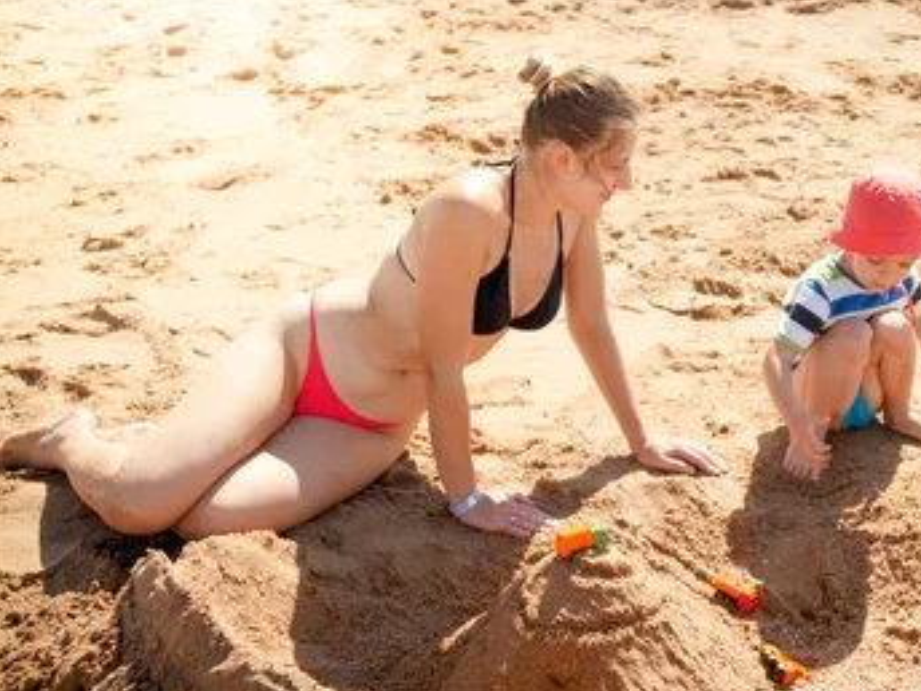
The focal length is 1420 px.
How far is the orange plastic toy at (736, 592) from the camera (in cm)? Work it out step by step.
Edge pixels: (711, 584), (762, 600)
Real size ≈ 12.1 cm
Size in the image = √((762 - 711)² + (600 - 584)²) = 53 px
Distance from the camera = focal length · real size / size in the image = 1420 · 12.1 / 53 = 324.2 cm
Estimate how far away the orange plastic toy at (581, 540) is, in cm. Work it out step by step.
Edge pixels: (553, 547), (609, 532)
Real size ≈ 11.1 cm
Size in the image = √((609 - 553)² + (547 - 532)²) = 58 px
Distance from the camera = focal length · real size / size in the image = 1420 · 11.1 / 58 = 271.8 cm
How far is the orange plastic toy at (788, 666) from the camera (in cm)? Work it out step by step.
Edge pixels: (759, 646), (807, 681)
Real size ≈ 12.3 cm
Size in the image = √((807 - 759)² + (681 - 646)²) = 59 px
Distance from the camera = focal length · real size / size in the image = 1420 · 12.3 / 59 = 296.0 cm
